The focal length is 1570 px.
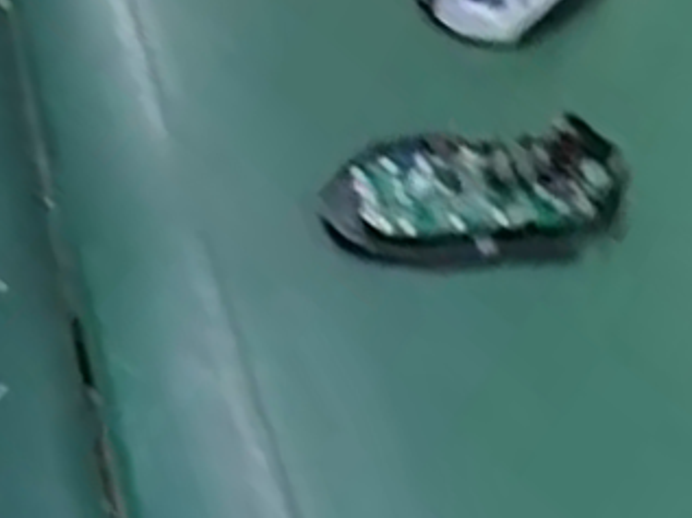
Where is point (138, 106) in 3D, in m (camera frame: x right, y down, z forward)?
(-0.089, -0.066, 0.690)

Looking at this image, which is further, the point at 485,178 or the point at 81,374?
the point at 485,178

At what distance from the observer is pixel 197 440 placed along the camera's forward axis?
54.1 centimetres

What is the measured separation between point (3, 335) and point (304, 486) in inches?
4.85

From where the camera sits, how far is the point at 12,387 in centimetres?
54.4

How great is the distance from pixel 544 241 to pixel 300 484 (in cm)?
14.1

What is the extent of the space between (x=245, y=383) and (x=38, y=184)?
128mm

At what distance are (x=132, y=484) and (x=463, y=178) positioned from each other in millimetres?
181

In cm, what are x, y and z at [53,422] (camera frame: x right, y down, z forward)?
(-9.6, 5.4, 53.2)

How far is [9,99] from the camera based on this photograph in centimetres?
66.8

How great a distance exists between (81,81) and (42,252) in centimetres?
11.9

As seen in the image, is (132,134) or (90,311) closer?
(90,311)

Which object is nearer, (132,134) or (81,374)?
(81,374)

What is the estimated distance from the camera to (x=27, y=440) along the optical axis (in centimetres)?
52.5

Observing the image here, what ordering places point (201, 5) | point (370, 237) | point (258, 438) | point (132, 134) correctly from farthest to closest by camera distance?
1. point (201, 5)
2. point (132, 134)
3. point (370, 237)
4. point (258, 438)

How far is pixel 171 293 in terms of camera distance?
0.603 meters

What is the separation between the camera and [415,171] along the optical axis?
2.029 ft

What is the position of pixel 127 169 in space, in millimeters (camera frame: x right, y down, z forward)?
(-90, -37, 658)

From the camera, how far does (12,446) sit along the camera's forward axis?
0.524m

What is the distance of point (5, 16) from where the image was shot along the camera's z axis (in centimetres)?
70.4

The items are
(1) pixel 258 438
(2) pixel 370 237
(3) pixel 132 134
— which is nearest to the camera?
(1) pixel 258 438

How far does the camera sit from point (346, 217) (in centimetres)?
60.5
